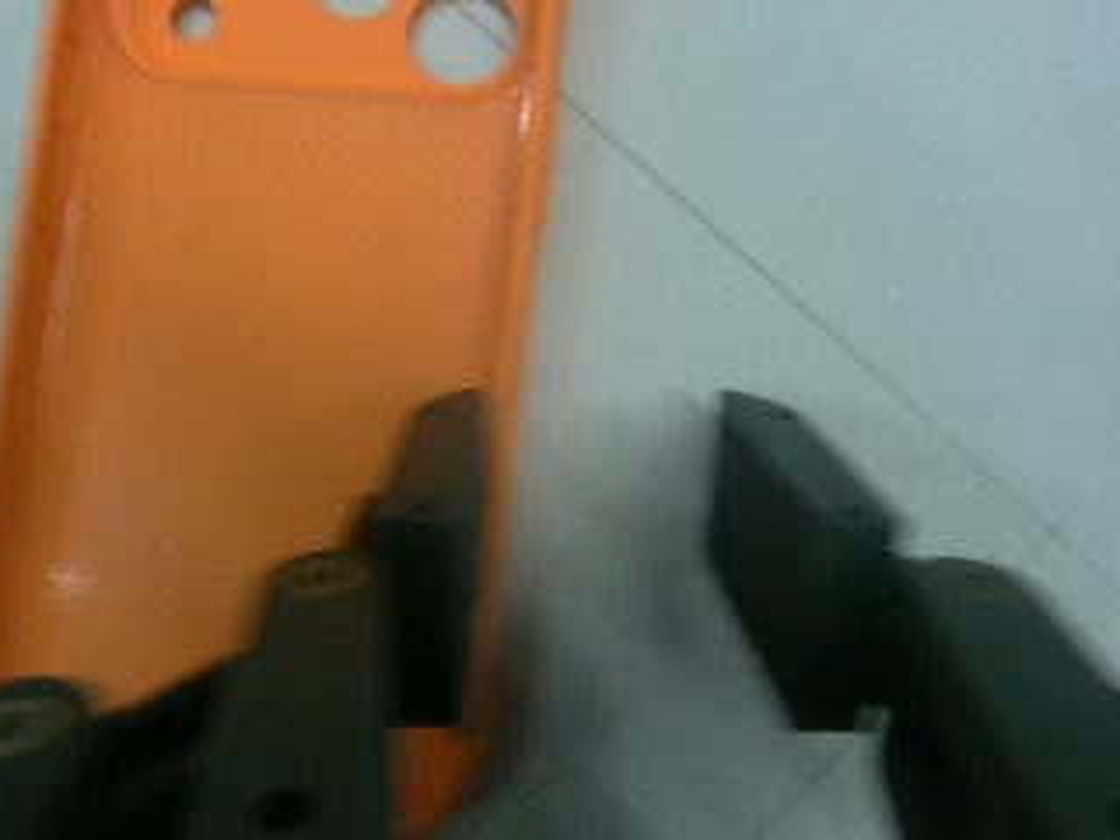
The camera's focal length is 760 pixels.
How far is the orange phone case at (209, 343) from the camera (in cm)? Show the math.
Actual size ~ 7.8 cm
Endpoints: (5, 316), (515, 384)
Size in the image = sqrt((515 - 5)**2 + (384 - 316)**2) = 515 px
Distance = focal length * actual size / size in the image = 760 * 7.8 / 515 = 11.5 cm
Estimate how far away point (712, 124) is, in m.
0.12
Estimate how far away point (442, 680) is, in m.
0.07
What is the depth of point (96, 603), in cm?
10.3
